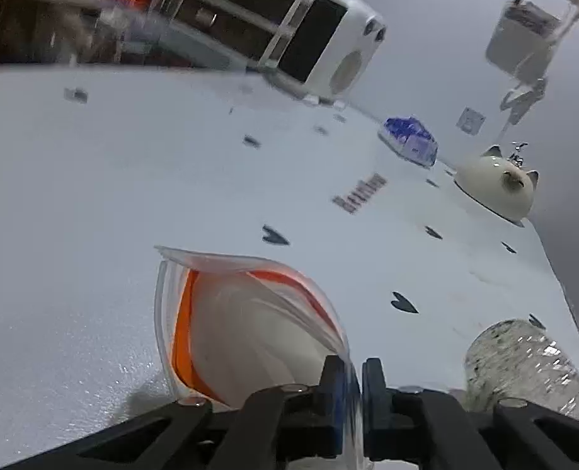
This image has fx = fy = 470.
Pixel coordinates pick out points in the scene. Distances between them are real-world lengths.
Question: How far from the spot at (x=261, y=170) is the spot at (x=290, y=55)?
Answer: Around 491 mm, point to point.

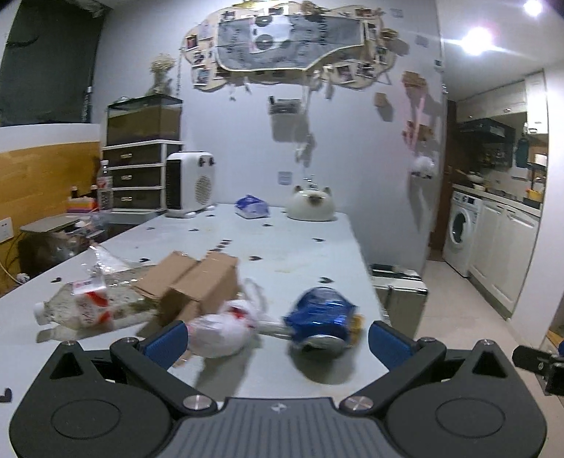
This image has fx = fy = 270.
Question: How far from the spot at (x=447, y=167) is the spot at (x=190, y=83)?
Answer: Around 3006 mm, point to point.

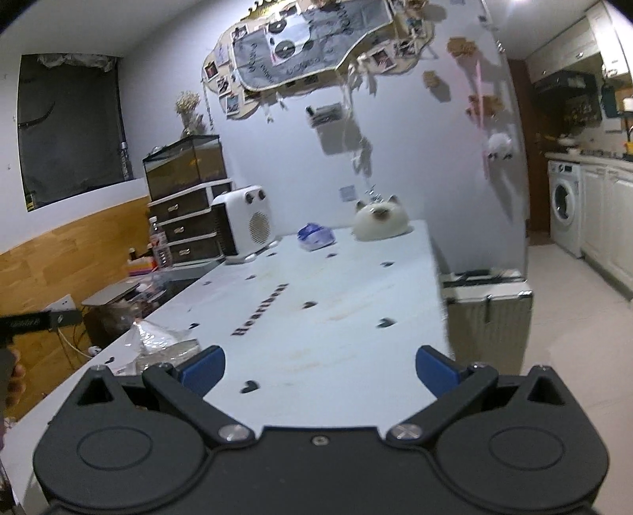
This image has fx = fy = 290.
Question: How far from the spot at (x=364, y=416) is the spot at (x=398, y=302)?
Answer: Around 256 mm, point to point.

